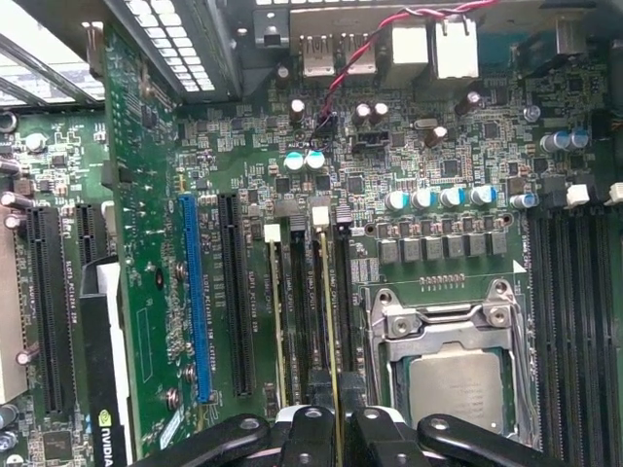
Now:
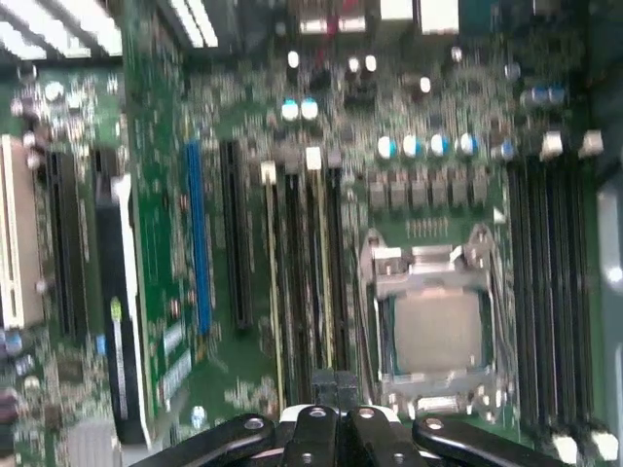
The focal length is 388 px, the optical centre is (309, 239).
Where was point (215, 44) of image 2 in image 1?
[211, 88]
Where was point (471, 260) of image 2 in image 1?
[491, 316]
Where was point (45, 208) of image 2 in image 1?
[27, 269]
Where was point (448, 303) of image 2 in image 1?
[466, 362]
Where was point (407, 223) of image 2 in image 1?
[421, 278]
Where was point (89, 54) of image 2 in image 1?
[73, 100]
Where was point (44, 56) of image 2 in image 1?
[24, 103]
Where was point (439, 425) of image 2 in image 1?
on the gripper
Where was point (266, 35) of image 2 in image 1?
[266, 77]
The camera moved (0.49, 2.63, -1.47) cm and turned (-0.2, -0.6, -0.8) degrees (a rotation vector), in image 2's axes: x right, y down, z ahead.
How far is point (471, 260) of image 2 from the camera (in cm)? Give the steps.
Same point in image 1: (491, 316)
Lens distortion: small
Without the rotation = (491, 316) rotated by (0.2, 0.6, 0.8) degrees = (495, 318)
Parallax in y = 318 - 260 = 58 px
Pixels from centre = 318 - 239 = 79 px
Depth = (focal length * move down - pixels from centre * move ahead) / parallax = (388 * 2.63 - 79 * (-1.47)) / 58 = (1020.44 - (-116.13)) / 58 = 1136.57 / 58 = 19.6 cm
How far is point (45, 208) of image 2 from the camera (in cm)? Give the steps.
Same point in image 1: (27, 269)
Lens distortion: small
Without the rotation = (27, 269) rotated by (0.2, 0.6, 0.8) degrees = (33, 264)
Parallax in y = 264 - 208 = 56 px
Pixels from centre = 264 - 239 = 25 px
Depth = (focal length * move down - pixels from centre * move ahead) / parallax = (388 * 2.63 - 25 * (-1.47)) / 56 = (1020.44 - (-36.75)) / 56 = 1057.19 / 56 = 18.9 cm
